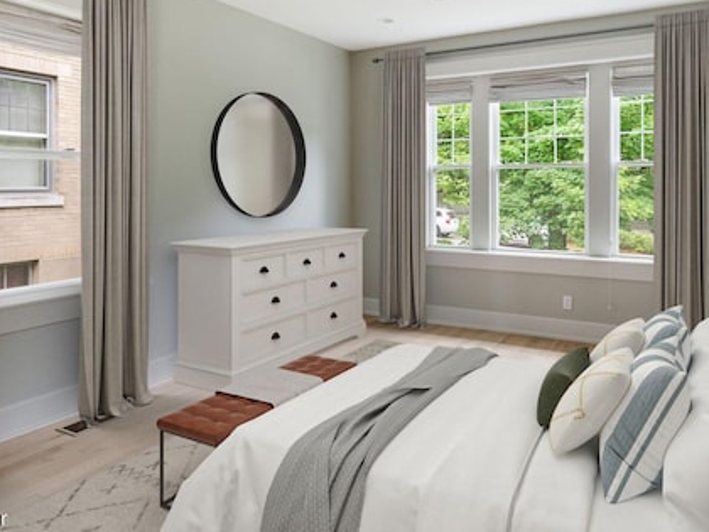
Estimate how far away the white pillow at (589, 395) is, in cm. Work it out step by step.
Edges: (627, 347), (554, 454)
True size ≈ 35.8 cm
Apparent size = √((627 − 554)² + (454 − 347)²) = 130 px
Focal length ≈ 580 px
Depth = focal length × true size / apparent size = 580 × 35.8 / 130 = 159.7 cm
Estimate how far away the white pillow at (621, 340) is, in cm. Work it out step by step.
Edges: (590, 351), (643, 342)
True size ≈ 19.5 cm
Apparent size = √((643 − 590)² + (351 − 342)²) = 54 px
Depth = focal length × true size / apparent size = 580 × 19.5 / 54 = 209.4 cm
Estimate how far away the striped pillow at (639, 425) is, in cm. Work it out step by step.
Edges: (671, 354), (608, 503)
True size ≈ 41.5 cm
Apparent size = √((671 − 608)² + (503 − 354)²) = 162 px
Depth = focal length × true size / apparent size = 580 × 41.5 / 162 = 148.6 cm
